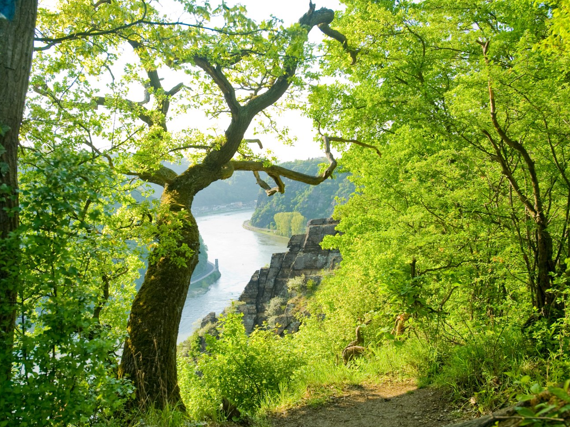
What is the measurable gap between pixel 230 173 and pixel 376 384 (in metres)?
4.29

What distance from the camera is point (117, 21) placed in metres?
5.16

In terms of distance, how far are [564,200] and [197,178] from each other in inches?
200

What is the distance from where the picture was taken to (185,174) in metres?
6.99

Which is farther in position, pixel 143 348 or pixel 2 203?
pixel 143 348

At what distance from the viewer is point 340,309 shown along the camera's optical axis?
12.3 m

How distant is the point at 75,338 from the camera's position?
8.29ft

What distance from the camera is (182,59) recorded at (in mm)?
5277

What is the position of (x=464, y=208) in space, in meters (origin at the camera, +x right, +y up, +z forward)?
(2.33, 0.06, 5.74)

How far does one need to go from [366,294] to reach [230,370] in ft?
21.5

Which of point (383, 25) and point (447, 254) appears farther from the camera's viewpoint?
point (383, 25)

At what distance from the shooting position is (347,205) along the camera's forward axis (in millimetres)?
11963

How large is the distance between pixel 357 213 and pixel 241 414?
25.2 ft

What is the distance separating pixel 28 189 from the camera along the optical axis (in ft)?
7.80

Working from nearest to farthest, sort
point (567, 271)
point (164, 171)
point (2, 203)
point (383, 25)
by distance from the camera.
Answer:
point (2, 203), point (567, 271), point (164, 171), point (383, 25)

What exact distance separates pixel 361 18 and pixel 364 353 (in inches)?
311

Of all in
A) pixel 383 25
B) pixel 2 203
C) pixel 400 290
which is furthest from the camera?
pixel 383 25

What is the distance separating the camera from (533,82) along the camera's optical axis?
5073 millimetres

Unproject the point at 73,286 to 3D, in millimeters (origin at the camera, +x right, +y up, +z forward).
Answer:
(-1310, -455, 2428)

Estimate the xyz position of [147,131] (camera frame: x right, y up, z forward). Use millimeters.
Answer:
(-2167, 1295, 6316)

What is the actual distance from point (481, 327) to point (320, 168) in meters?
5.81

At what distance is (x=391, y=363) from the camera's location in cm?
669
